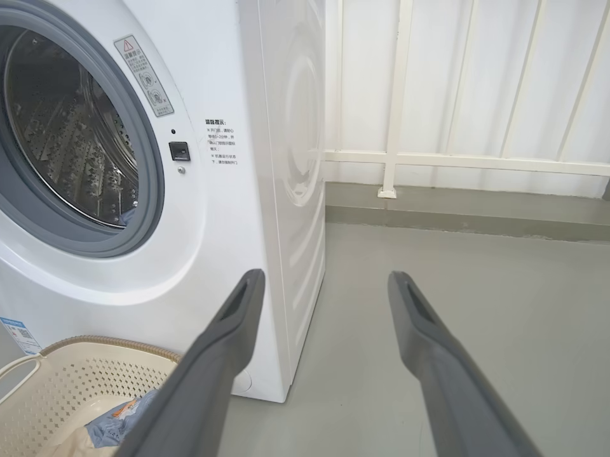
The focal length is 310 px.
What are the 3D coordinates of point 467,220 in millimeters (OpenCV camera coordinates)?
(521, -25, 979)

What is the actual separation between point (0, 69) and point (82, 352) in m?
0.45

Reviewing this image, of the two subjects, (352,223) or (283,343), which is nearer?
(283,343)

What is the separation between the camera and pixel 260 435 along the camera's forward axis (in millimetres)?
497

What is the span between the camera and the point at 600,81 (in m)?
0.85

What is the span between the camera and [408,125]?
1024 millimetres

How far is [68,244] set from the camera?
0.47 m

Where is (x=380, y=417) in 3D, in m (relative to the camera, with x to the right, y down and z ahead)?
(0.125, 0.311, 0.505)

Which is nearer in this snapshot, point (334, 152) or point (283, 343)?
point (283, 343)

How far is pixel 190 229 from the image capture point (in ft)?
1.30

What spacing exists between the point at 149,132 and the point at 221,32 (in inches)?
5.70

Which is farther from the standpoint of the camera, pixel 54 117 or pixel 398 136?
pixel 398 136

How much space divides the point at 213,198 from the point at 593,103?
3.830 feet

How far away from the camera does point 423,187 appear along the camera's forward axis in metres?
1.16

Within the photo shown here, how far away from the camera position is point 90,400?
559 millimetres

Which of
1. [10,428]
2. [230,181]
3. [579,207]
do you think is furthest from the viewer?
[579,207]

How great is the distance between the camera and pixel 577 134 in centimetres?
93.4

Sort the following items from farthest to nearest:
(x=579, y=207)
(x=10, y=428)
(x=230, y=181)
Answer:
(x=579, y=207) → (x=10, y=428) → (x=230, y=181)

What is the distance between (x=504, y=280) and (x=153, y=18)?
2.892 feet

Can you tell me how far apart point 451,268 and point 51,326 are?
893mm

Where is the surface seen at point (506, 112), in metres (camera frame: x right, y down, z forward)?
(0.633, -0.366, 0.945)

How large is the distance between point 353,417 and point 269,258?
32.6cm

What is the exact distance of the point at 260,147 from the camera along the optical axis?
33.1cm
